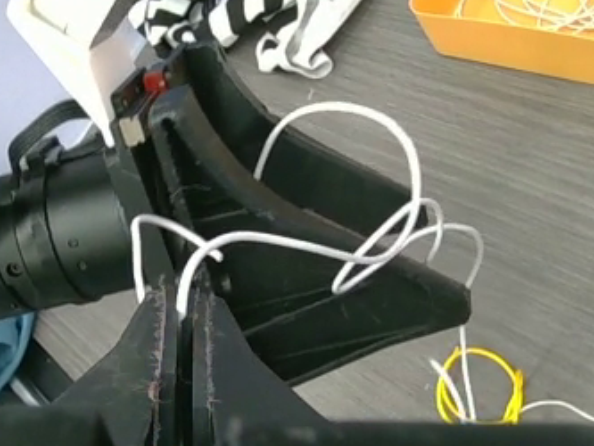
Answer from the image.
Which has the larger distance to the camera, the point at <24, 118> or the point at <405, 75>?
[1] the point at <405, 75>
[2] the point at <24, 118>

[2] the point at <24, 118>

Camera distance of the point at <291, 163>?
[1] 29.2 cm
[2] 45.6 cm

[1] 29.2 cm

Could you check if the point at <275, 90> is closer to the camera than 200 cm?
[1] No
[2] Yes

[2] Yes

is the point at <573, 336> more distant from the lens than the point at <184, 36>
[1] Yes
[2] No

[2] No

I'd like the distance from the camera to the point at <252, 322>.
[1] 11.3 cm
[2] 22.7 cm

[2] 22.7 cm

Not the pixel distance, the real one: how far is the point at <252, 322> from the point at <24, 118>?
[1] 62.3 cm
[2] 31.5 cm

[1] 62.3 cm

